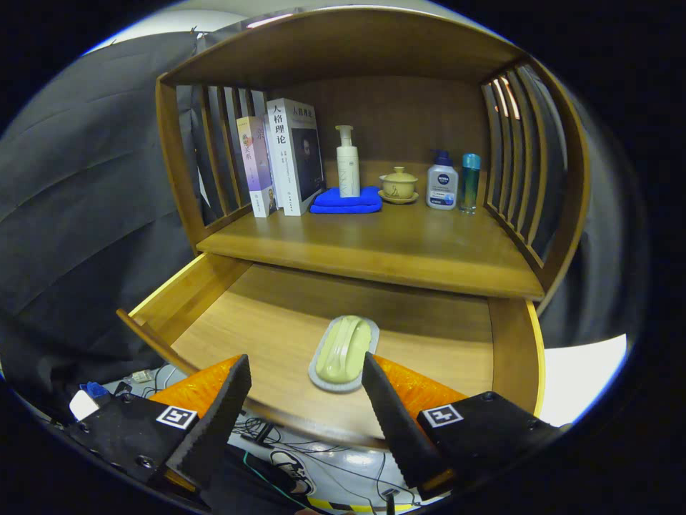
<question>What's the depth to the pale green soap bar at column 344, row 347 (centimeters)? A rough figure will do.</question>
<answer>26 centimeters</answer>
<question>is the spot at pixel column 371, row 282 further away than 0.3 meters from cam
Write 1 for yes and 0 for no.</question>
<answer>1</answer>
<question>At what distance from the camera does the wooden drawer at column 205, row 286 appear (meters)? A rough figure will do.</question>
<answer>0.35 meters</answer>
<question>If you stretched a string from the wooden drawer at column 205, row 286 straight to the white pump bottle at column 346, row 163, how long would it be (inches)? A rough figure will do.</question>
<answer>15 inches</answer>
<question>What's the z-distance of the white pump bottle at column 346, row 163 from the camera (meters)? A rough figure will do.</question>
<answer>0.43 meters</answer>
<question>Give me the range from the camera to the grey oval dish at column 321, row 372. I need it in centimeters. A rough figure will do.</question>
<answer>24 centimeters</answer>
